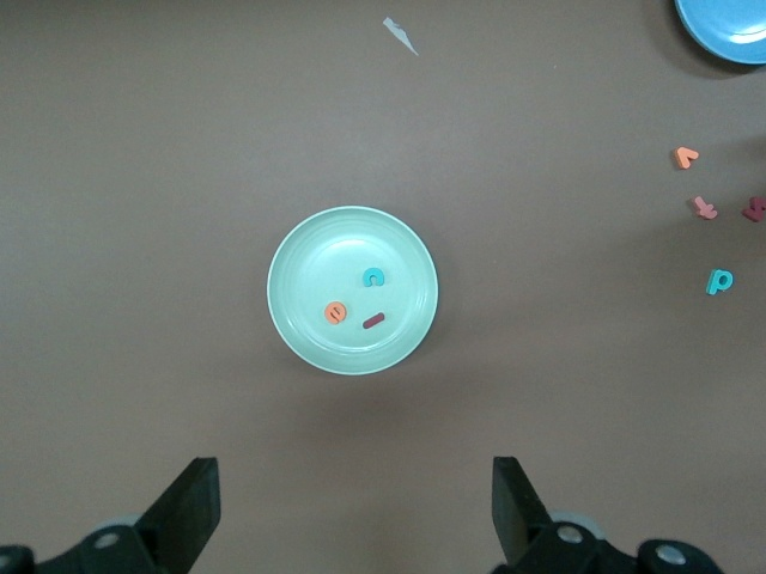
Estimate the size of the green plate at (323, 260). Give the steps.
Real size ≈ 19.7 cm
Opposite edges: (292, 350), (412, 230)
Size in the image = √((412 − 292)² + (350 − 230)²) = 170 px
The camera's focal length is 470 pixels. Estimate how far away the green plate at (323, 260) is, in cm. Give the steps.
Distance from the camera = focal length × real size ÷ size in the image = 470 × 19.7 ÷ 170 = 54.5 cm
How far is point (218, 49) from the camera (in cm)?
52.2
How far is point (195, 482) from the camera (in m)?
0.132
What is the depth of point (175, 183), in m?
0.540
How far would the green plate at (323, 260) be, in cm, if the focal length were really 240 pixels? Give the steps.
Distance from the camera = focal length × real size ÷ size in the image = 240 × 19.7 ÷ 170 = 27.8 cm
